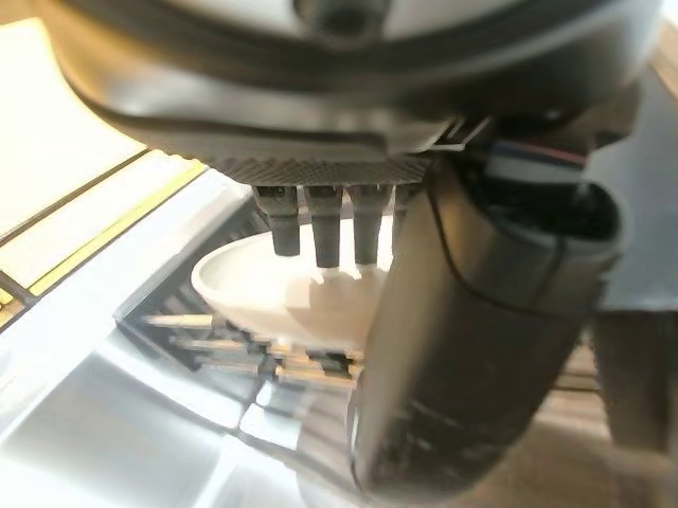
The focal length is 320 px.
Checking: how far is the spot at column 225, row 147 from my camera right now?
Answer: 6.4 cm
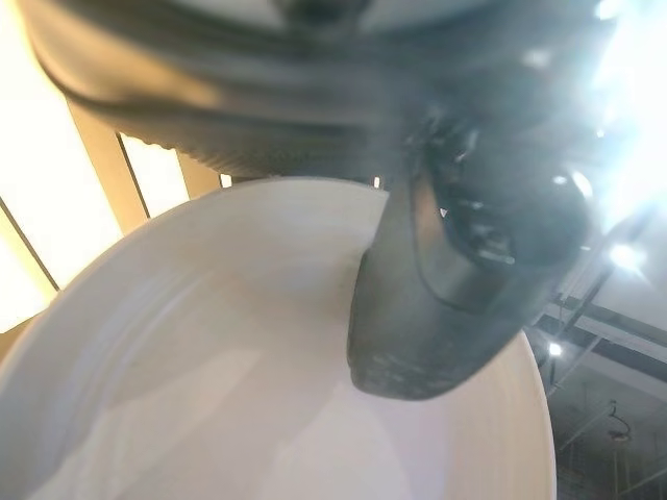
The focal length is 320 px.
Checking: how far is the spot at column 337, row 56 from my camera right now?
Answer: 4.9 cm
